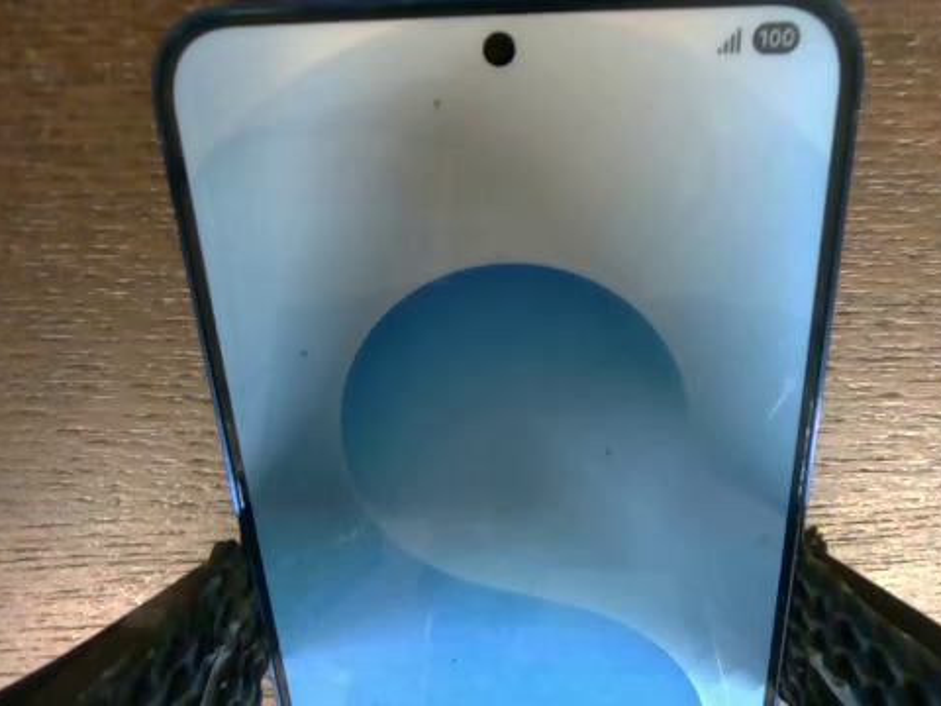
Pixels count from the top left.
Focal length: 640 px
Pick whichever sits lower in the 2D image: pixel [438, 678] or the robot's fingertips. Pixel [438, 678].
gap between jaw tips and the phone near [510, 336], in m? 0.04 metres.
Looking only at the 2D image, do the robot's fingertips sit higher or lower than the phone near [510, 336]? Lower.
